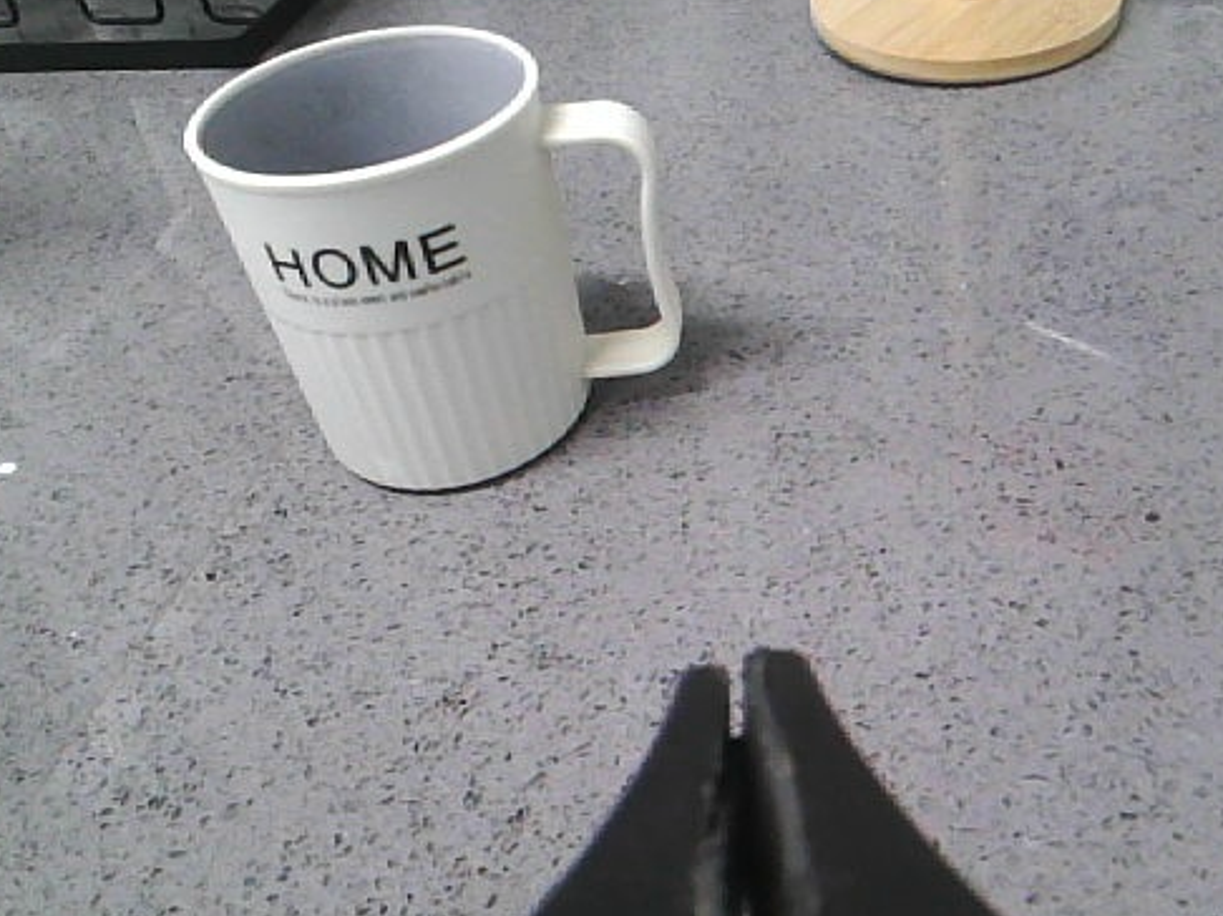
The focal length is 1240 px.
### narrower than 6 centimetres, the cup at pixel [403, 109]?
No

